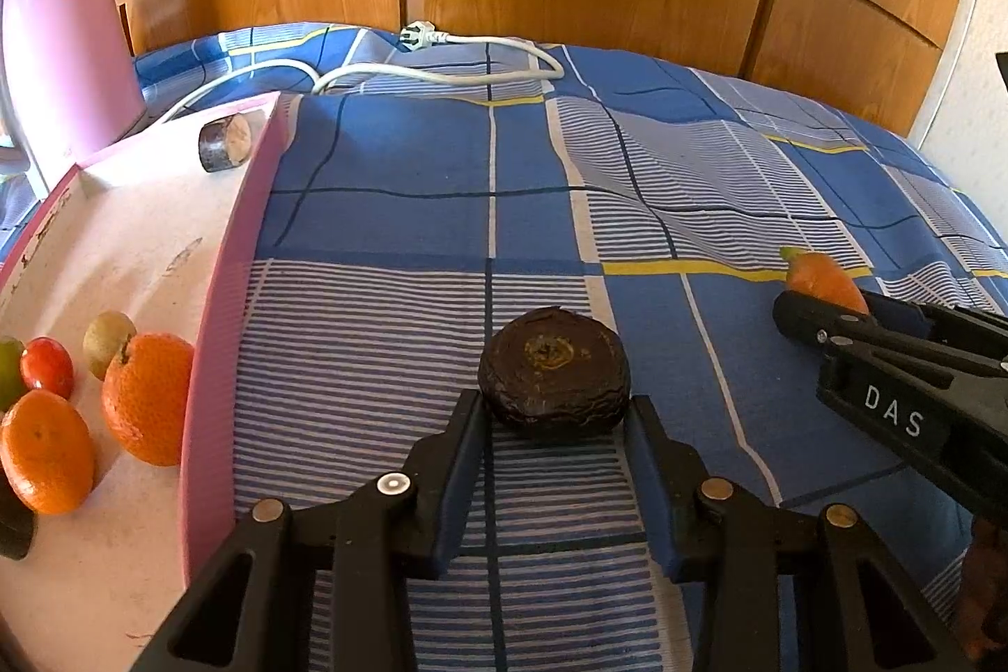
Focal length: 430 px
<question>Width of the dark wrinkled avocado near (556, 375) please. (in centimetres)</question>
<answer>Around 4.3cm</answer>
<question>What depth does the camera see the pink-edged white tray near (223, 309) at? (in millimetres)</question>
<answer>Around 108mm</answer>
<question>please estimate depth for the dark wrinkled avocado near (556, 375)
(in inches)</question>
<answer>Around 4.5in</answer>
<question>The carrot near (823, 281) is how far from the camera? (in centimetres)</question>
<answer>Around 15.1cm</answer>
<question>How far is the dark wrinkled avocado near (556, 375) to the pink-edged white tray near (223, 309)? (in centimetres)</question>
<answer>Around 10.8cm</answer>
